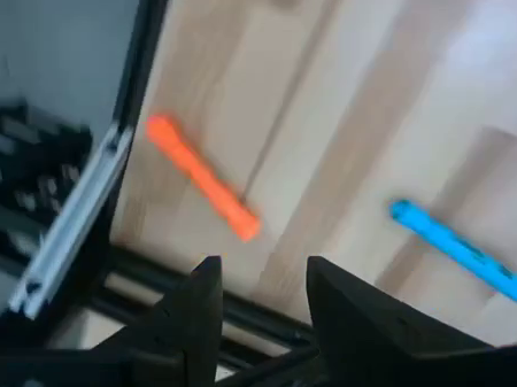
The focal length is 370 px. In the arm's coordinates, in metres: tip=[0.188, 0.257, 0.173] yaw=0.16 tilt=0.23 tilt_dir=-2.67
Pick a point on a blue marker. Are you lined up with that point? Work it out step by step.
Blue marker: at (407, 213)
Spot straight below the gripper: (299, 128)
Offset right in the picture ~ 0.081 m
Offset up in the picture ~ -0.055 m
Picture right, in the arm's axes = (cos(yaw), sin(yaw)) = (cos(0.16), sin(0.16)) = (0.987, 0.159)
Picture up, in the arm's axes = (-sin(yaw), cos(yaw)) = (-0.159, 0.987)
Move = offset right * picture right + offset up * picture up = 0.081 * (0.987, 0.159) + (-0.055) * (-0.159, 0.987) = (0.089, -0.041) m
Goal = tip + move = (0.188, 0.257) + (0.089, -0.041) = (0.277, 0.216) m
Length of the move = sqrt(0.089**2 + (-0.041)**2) = 0.098 m
Lined up (within 0.02 m)? 0.098 >= 0.02, so no
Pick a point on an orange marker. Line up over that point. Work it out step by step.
Orange marker: at (162, 132)
Spot straight below the gripper: (299, 128)
Offset right in the picture ~ -0.101 m
Offset up in the picture ~ -0.006 m
Picture right, in the arm's axes = (cos(yaw), sin(yaw)) = (cos(0.16), sin(0.16)) = (0.987, 0.159)
Picture up, in the arm's axes = (-sin(yaw), cos(yaw)) = (-0.159, 0.987)
Move = offset right * picture right + offset up * picture up = -0.101 * (0.987, 0.159) + (-0.006) * (-0.159, 0.987) = (-0.099, -0.022) m
Goal = tip + move = (0.188, 0.257) + (-0.099, -0.022) = (0.089, 0.235) m
Length of the move = sqrt((-0.099)**2 + (-0.022)**2) = 0.101 m
Already lined up (within 0.02 m)? 0.101 >= 0.02, so no
